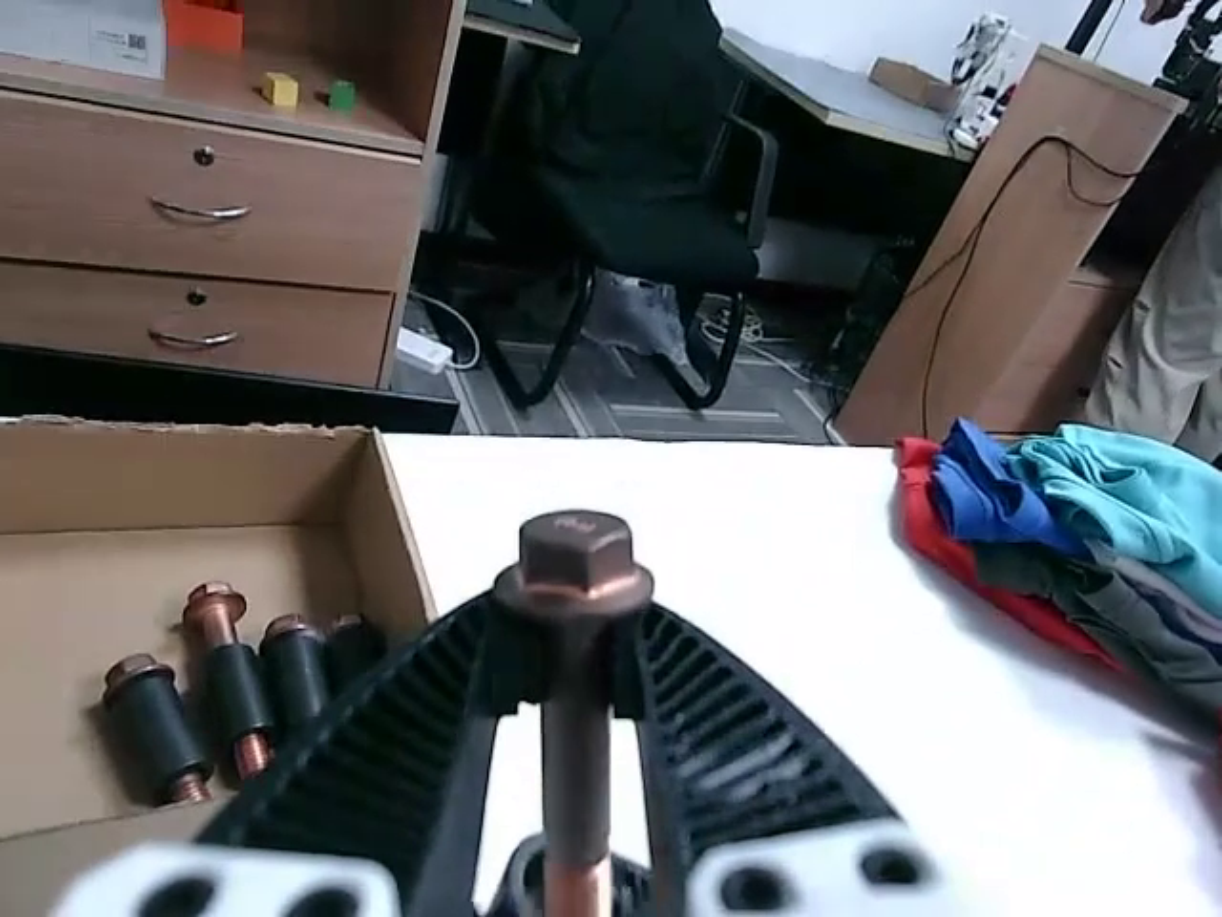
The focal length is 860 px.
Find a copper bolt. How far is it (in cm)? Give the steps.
Position in the image: (214, 610)
Edge pixels: (214, 583), (214, 646)
Size in the image = 646 - 583 = 63 px
True size ≈ 2.1 cm
Distance = focal length · true size / size in the image = 860 · 2.1 / 63 = 28.7 cm
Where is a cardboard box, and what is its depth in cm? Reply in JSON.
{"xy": [905, 81], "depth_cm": 228.1}
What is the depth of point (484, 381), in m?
1.784
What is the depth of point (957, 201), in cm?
187.8
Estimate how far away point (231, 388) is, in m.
0.946
